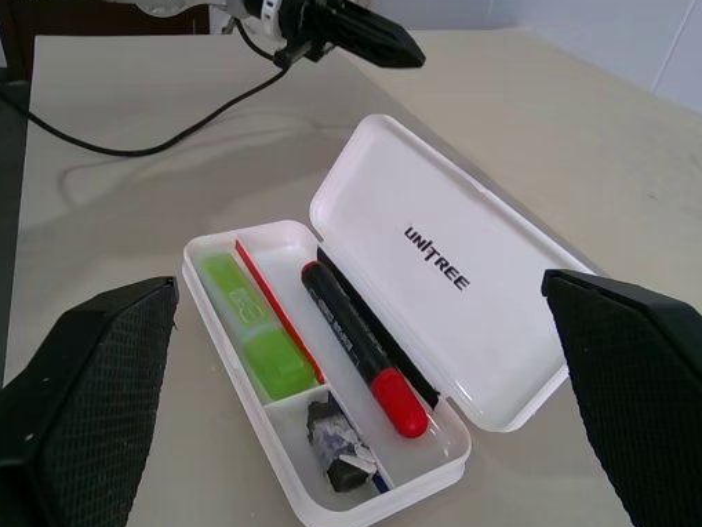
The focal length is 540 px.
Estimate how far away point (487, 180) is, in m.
0.48
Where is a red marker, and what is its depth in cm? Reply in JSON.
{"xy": [386, 381], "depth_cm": 26.6}
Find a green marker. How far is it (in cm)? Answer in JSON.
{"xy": [258, 335], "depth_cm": 28.3}
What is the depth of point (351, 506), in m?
0.23
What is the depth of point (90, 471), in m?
0.07
